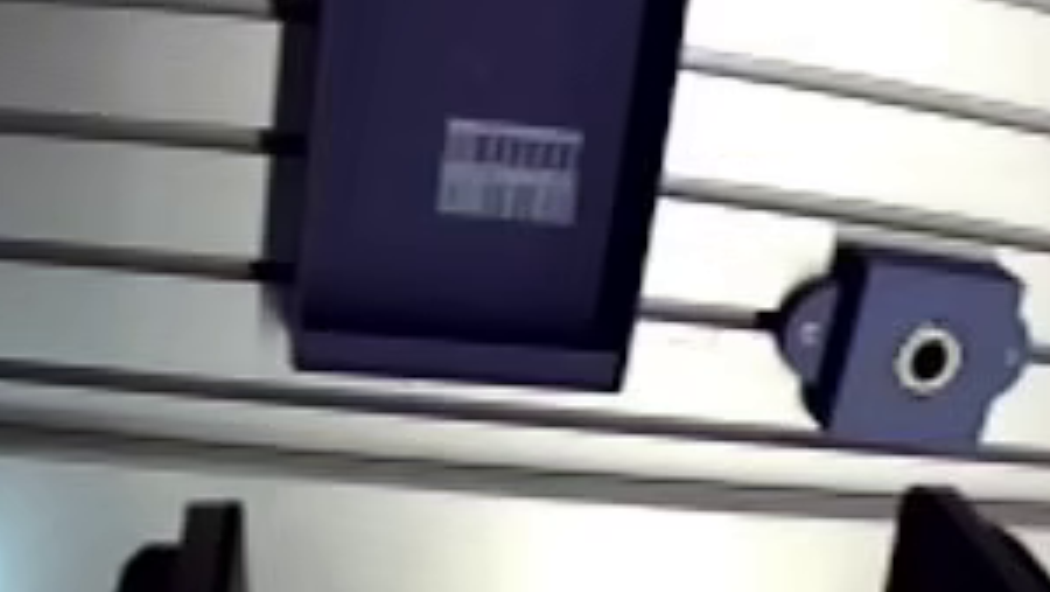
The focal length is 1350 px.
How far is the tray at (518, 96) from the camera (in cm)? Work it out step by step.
Real span ≈ 14.0 cm
Edges: (280, 70), (666, 113)
Span in pixels = √((666 − 280)² + (113 − 70)²) = 388 px
Distance from the camera = focal length × real span / span in pixels = 1350 × 14.0 / 388 = 48.7 cm
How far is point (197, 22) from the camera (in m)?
0.465
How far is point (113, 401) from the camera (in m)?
0.526
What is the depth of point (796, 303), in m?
0.513
